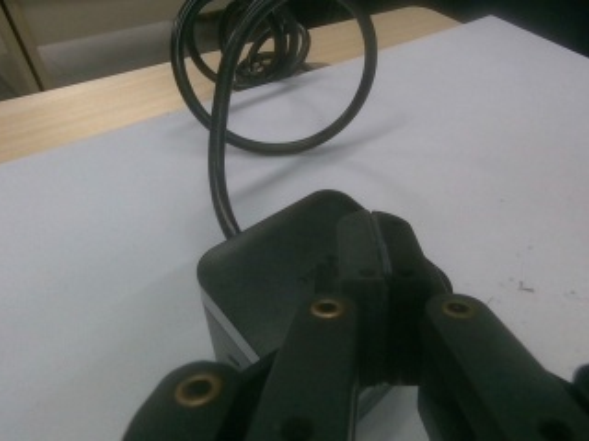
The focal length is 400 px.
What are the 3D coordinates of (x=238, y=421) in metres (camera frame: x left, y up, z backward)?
(0.008, -0.029, -0.058)

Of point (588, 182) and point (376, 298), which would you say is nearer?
point (376, 298)

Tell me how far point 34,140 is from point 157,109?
0.079 meters

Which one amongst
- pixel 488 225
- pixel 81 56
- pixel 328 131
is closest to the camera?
pixel 488 225

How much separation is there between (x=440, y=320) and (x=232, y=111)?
0.763 ft

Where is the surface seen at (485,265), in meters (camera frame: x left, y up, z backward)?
(-0.097, -0.023, -0.195)

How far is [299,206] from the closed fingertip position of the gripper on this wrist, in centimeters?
3.2

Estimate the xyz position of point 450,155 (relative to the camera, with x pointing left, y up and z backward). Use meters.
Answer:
(-0.103, 0.043, -0.256)

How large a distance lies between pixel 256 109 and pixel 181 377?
0.235m

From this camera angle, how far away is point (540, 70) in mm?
354

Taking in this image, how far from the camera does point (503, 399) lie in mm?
50

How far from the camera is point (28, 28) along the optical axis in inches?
46.42

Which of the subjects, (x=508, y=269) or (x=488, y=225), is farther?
(x=488, y=225)

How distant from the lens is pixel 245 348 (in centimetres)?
10.7

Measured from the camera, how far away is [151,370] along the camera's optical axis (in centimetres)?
15.3

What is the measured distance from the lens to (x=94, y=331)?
163 mm

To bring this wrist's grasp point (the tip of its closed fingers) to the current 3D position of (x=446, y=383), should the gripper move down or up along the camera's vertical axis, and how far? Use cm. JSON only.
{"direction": "down", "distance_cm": 1.9}

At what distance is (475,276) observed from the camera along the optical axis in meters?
0.190

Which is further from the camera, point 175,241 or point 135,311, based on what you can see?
point 175,241

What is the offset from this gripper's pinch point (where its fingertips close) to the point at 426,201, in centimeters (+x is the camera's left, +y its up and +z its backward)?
(-5.6, 1.9, -11.3)

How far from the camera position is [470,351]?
60 mm

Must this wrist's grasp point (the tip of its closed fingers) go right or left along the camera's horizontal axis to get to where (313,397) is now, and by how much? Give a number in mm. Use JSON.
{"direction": "left", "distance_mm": 18}

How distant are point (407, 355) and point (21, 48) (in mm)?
1481

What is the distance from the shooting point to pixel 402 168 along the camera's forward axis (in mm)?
243

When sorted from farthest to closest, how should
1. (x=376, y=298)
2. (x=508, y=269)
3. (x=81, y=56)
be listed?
(x=81, y=56), (x=508, y=269), (x=376, y=298)

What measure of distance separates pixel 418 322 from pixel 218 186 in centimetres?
12.0

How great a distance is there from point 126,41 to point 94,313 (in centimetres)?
163.3
